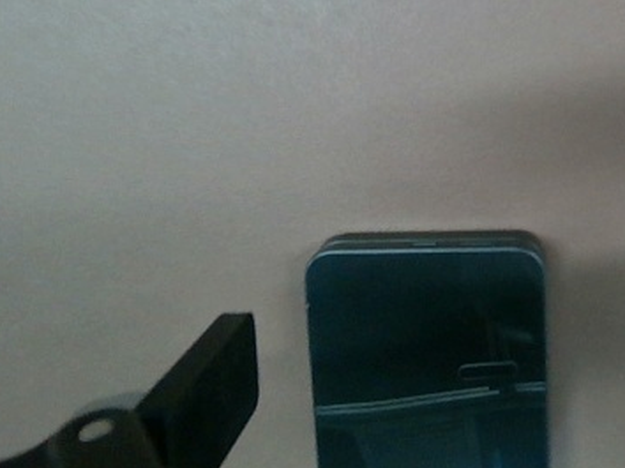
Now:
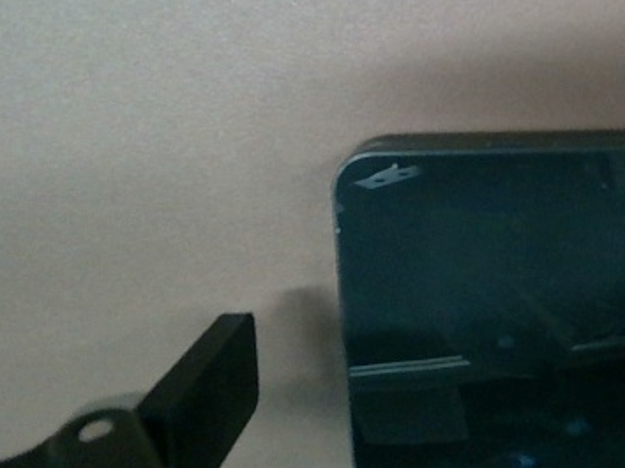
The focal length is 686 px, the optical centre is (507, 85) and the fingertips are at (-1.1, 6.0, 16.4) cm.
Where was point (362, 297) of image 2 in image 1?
[327, 356]
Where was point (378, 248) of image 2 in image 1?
[339, 319]
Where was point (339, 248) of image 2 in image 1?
[309, 317]
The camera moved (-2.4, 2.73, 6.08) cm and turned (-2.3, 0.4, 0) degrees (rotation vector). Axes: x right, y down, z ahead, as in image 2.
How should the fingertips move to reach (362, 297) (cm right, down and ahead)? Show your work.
In image 1: (327, 356)
Lens distortion: small
Without the rotation = (327, 356) rotated by (2.3, -0.4, 0) degrees = (325, 325)
Shift in x = 325 - 362 = -37 px
Pixels from centre = 325 - 507 = -182 px
Depth = (focal length * move right - pixels from centre * move ahead) / shift = (686 * (-2.4) - (-182) * 6.08) / (-37) = (-1646.4 - (-1106.56)) / (-37) = -539.84 / (-37) = 14.6 cm
Right of the camera = (x - centre x) * depth / focal length = (362 - 507) * 14.6 / 686 = -3.1 cm
Down from the camera = (y - centre y) * depth / focal length = (297 - 85) * 14.6 / 686 = 4.5 cm
From the fingertips = (right, down, depth) - fingertips = (-3.1, 4.5, 14.6) - (-1.1, 6.0, 16.4) = (-2.0, -1.5, -1.8) cm
If I closed now, would that point be between the fingertips? maybe
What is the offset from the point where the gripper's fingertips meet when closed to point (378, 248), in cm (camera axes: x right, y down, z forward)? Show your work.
In image 1: (339, 319)
Lens distortion: small
Without the rotation = (339, 319) rotated by (2.3, -0.4, 0) degrees = (336, 289)
Shift in x = 336 - 378 = -42 px
Pixels from centre = 336 - 507 = -171 px
Depth = (focal length * move right - pixels from centre * move ahead) / shift = (686 * (-2.4) - (-171) * 6.08) / (-42) = (-1646.4 - (-1039.68)) / (-42) = -606.72 / (-42) = 14.4 cm
Right of the camera = (x - centre x) * depth / focal length = (378 - 507) * 14.4 / 686 = -2.7 cm
Down from the camera = (y - centre y) * depth / focal length = (248 - 85) * 14.4 / 686 = 3.4 cm
From the fingertips = (right, down, depth) - fingertips = (-2.7, 3.4, 14.4) - (-1.1, 6.0, 16.4) = (-1.6, -2.6, -2.0) cm
If I closed now, would that point be between the fingertips? no
